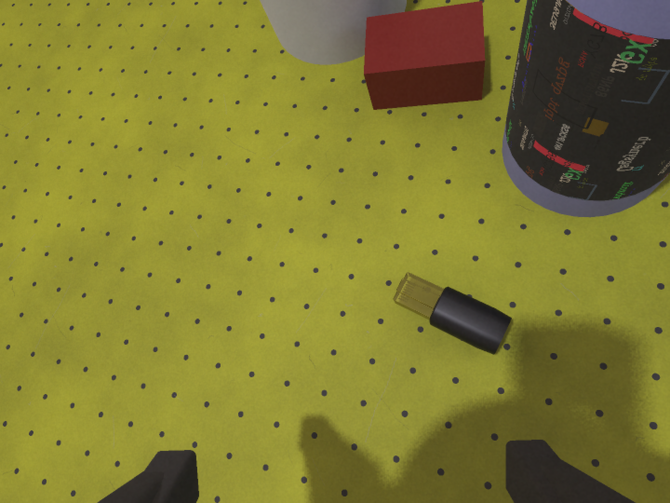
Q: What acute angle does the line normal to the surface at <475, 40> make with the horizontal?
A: 90°.
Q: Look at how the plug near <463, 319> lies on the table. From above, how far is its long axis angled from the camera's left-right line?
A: 30°.
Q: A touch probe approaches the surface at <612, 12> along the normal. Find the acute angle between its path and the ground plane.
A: 0°.
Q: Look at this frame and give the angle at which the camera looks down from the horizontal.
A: 67°.
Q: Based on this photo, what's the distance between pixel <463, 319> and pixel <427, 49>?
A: 10.5 cm.
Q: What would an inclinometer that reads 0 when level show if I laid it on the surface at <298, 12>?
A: 90°.
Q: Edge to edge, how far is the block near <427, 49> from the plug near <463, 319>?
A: 7.8 cm.
